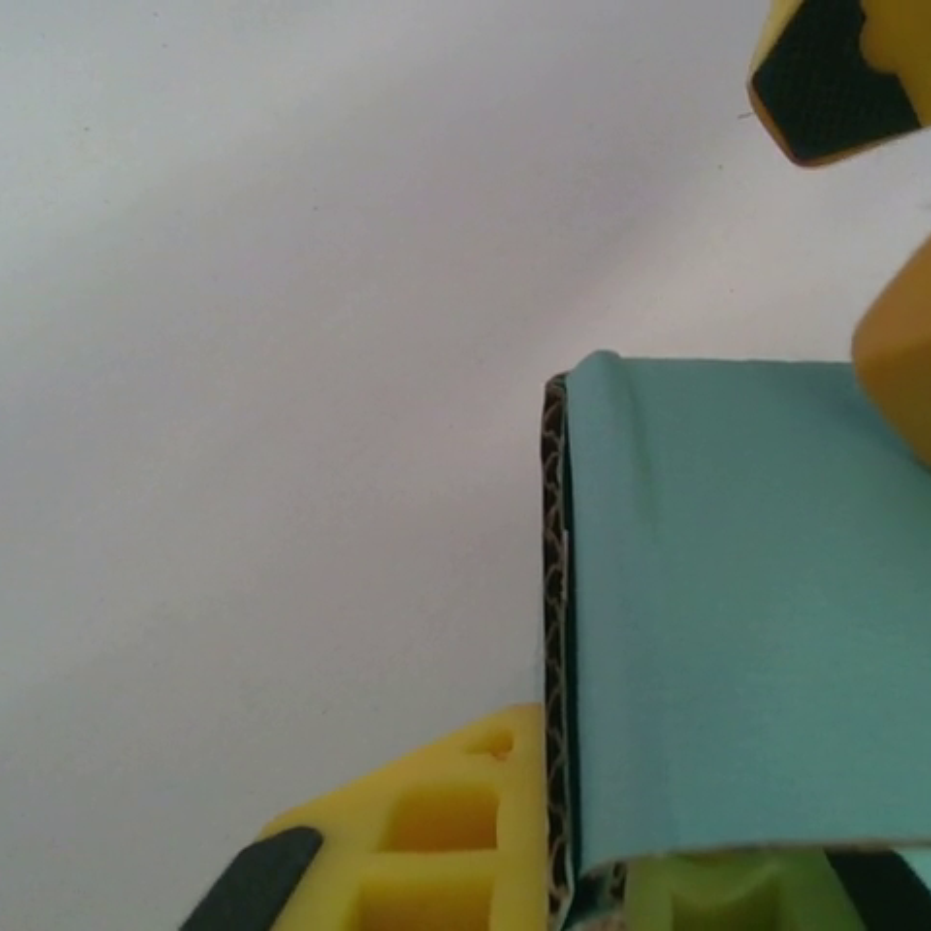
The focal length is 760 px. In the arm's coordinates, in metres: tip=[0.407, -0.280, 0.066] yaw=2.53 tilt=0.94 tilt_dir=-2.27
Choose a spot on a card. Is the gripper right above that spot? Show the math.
Card: at (825, 641)
Going straight down, the gripper lands at: (581, 747)
Error right in the picture ≈ 0.017 m
Error up in the picture ≈ 0.005 m
Picture right, in the arm's axes = (cos(yaw), sin(yaw)) = (cos(2.53), sin(2.53)) = (-0.819, 0.574)
Picture up, in the arm's axes = (-sin(yaw), cos(yaw)) = (-0.574, -0.819)
Move = error right × picture right + error up × picture up = 0.017 × (-0.819, 0.574) + 0.005 × (-0.574, -0.819) = (-0.017, 0.006) m
Goal = tip + move = (0.407, -0.280) + (-0.017, 0.006) = (0.390, -0.274) m
Distance to move = √((-0.017)² + 0.006²) = 0.018 m
Lined up (within 0.02 m)? 0.018 < 0.02, so yes
